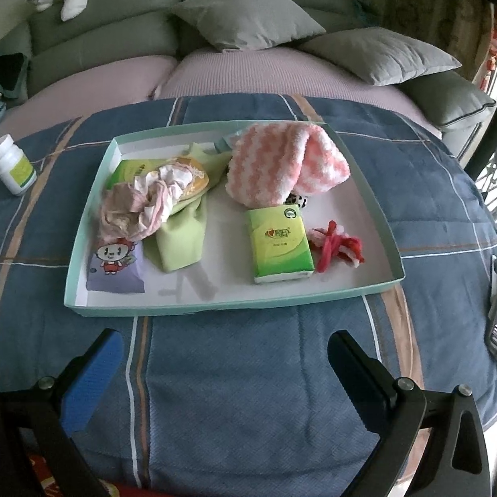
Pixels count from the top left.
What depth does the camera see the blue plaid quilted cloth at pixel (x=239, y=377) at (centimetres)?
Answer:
Around 16.3 centimetres.
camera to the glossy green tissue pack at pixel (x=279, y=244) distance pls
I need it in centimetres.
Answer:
Around 18.9 centimetres.
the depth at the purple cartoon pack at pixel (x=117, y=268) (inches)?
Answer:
Around 7.7 inches.
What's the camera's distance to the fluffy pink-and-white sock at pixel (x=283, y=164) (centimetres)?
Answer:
Around 18.5 centimetres.
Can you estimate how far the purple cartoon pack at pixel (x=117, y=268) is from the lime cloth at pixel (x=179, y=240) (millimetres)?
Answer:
Around 59 millimetres.
